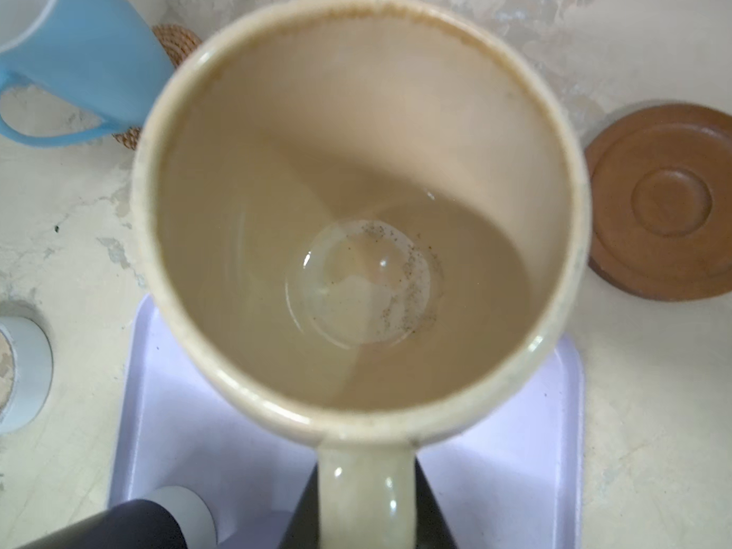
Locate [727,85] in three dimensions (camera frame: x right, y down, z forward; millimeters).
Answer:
(223, -109, 219)

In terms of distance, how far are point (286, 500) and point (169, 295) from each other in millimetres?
228

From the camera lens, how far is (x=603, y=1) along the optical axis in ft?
0.789

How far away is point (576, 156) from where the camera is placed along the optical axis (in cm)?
7.4

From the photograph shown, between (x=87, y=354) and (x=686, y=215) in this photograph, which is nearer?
(x=686, y=215)

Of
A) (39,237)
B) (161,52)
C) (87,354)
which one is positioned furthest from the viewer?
(39,237)

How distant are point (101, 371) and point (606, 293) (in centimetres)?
37.7

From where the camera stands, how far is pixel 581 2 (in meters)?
0.243

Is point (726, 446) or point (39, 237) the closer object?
point (726, 446)

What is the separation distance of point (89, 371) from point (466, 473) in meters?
0.301

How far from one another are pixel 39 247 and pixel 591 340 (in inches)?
17.67

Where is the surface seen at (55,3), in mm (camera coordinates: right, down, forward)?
(-171, -139, 195)

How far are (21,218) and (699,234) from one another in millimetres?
527

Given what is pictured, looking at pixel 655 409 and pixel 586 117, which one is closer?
pixel 655 409

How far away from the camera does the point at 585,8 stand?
0.242 m

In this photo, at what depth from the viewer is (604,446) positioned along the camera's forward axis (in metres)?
0.210

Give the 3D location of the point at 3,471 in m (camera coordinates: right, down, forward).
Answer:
(-0.305, 0.155, 0.299)

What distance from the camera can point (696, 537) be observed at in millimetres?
197

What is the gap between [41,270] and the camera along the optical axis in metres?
0.316

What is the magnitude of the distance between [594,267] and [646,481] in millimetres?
118

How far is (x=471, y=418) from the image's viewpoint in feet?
0.211

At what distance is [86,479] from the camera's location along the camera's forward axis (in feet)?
0.924

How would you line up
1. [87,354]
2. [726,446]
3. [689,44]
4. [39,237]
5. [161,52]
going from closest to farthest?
[726,446] < [689,44] < [161,52] < [87,354] < [39,237]
